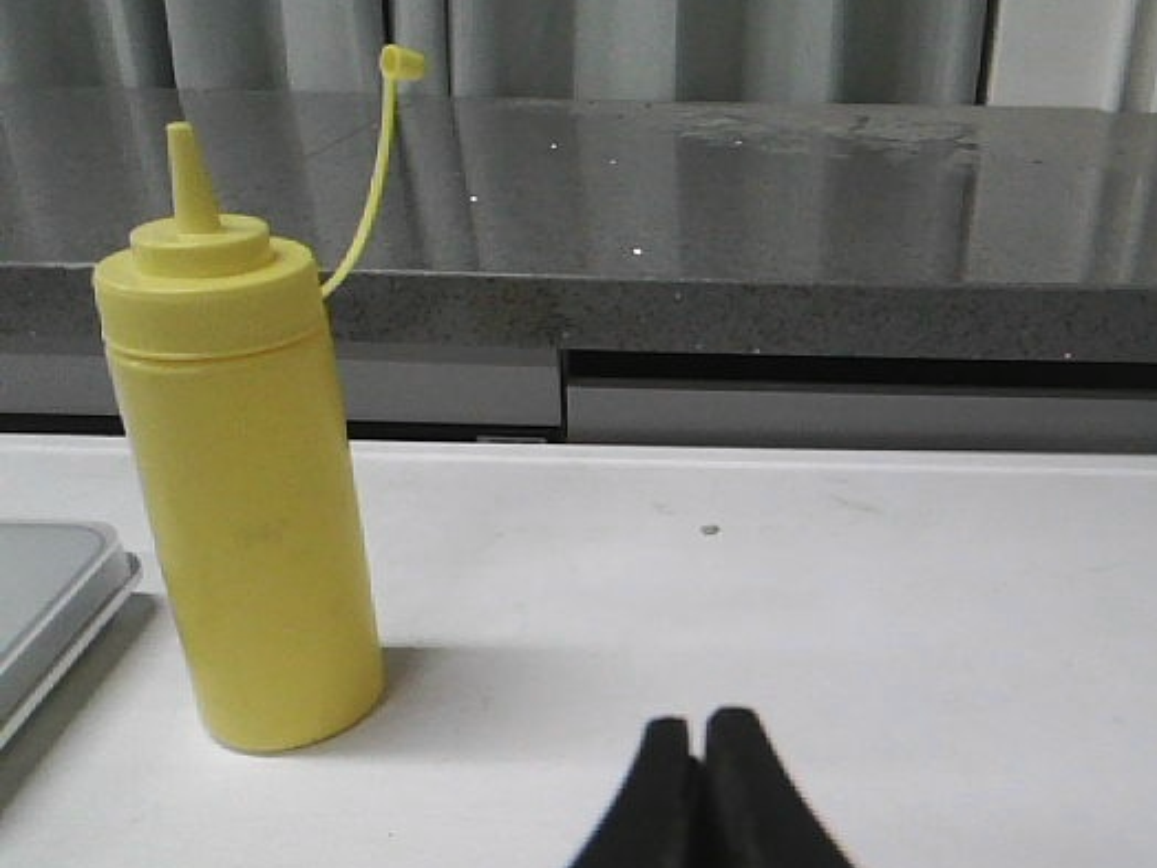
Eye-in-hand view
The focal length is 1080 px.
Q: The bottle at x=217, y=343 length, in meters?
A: Approximately 0.200 m.
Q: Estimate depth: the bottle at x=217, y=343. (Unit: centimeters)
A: Approximately 30.8 cm.
